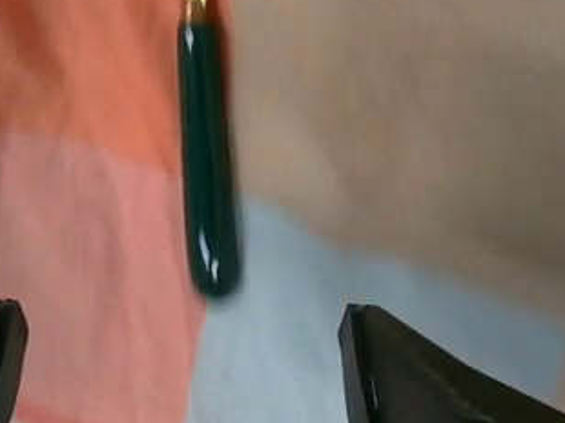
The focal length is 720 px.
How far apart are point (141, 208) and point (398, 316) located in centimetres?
8.5

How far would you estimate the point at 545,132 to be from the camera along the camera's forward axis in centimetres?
15.7

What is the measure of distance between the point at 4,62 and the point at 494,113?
0.141 meters

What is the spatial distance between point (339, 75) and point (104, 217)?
0.094 metres

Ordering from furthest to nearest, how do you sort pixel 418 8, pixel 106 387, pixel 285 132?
pixel 106 387 > pixel 285 132 > pixel 418 8

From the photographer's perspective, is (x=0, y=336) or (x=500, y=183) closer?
(x=0, y=336)

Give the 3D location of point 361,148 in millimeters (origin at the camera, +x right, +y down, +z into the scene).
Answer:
(19, -15, 179)

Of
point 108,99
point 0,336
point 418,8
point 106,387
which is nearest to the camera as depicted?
point 0,336

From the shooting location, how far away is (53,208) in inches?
9.07

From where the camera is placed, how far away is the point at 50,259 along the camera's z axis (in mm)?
236

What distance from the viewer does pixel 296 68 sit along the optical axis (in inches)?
7.13

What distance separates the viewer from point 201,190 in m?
0.200

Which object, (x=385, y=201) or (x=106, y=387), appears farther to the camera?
(x=106, y=387)

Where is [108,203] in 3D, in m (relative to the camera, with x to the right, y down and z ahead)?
(-0.056, -0.003, 0.225)

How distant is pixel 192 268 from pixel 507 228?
90 millimetres

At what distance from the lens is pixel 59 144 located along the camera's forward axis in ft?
0.736

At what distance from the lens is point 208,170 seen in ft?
0.651

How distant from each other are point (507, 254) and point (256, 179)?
0.068 m

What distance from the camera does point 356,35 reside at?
0.171 m

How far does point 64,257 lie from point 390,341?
144 millimetres

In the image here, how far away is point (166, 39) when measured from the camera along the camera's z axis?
19.5cm

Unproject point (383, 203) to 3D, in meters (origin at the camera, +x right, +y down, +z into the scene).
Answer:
(0.024, -0.002, 0.180)

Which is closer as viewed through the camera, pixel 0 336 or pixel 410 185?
pixel 0 336
